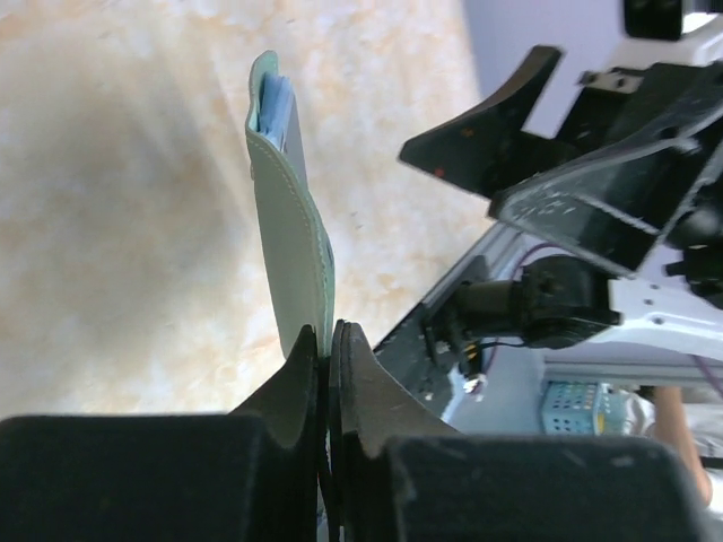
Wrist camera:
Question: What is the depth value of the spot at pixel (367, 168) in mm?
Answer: Roughly 425 mm

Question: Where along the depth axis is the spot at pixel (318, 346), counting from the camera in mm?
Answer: Roughly 127 mm

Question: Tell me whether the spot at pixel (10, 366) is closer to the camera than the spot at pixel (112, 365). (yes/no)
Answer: Yes

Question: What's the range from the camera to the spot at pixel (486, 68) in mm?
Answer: Roughly 740 mm

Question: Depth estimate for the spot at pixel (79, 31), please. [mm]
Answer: Roughly 216 mm

